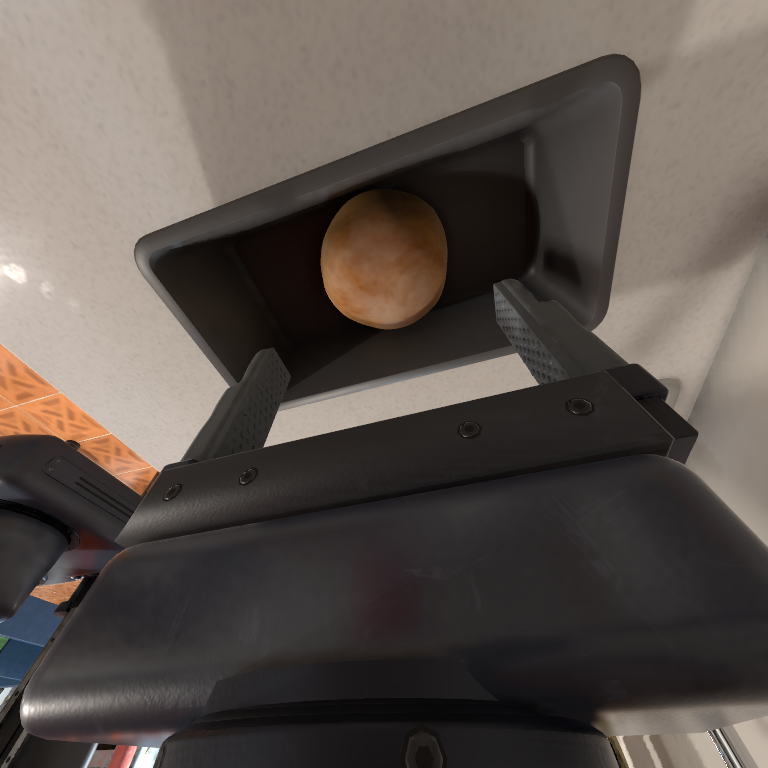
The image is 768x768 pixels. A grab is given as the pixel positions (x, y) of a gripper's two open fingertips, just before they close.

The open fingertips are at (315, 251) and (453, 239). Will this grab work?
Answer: Yes

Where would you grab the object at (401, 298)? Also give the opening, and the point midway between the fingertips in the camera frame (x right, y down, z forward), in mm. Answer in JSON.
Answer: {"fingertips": [[317, 261], [452, 260]], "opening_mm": 90, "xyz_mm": [0, -82, 204]}

